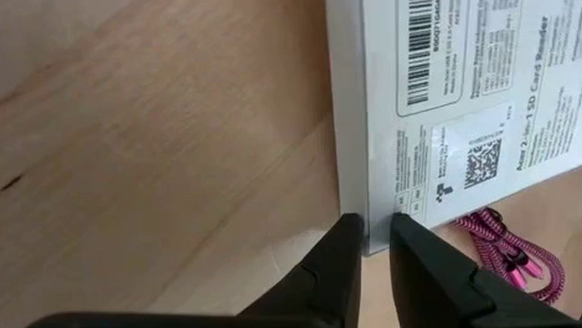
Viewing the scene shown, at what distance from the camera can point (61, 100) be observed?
73mm

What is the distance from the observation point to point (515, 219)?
182mm

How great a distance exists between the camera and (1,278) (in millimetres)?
73

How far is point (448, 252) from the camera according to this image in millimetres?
77

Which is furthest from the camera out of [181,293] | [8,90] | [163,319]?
[181,293]

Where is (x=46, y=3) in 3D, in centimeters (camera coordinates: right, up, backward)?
(-4.0, 2.7, -6.9)

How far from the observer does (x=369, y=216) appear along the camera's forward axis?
10.2 cm

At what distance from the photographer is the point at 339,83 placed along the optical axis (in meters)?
0.093

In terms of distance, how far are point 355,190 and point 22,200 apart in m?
0.070

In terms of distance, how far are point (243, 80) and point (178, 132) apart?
1.9 cm

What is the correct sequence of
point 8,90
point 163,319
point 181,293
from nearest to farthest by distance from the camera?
point 163,319, point 8,90, point 181,293

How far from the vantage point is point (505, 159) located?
0.383ft

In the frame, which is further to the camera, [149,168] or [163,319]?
[149,168]

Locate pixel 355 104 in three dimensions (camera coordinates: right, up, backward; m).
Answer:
(0.015, 0.014, -0.092)

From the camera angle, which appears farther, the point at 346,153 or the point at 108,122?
the point at 346,153

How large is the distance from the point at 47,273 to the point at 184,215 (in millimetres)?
26

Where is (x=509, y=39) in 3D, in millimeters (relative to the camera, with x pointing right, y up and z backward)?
(57, 32, -99)

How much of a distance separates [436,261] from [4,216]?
76 millimetres

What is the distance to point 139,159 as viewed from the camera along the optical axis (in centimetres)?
8.2

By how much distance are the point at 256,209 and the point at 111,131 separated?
3.8cm

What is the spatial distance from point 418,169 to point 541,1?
0.055m

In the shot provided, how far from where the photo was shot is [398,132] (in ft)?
0.315
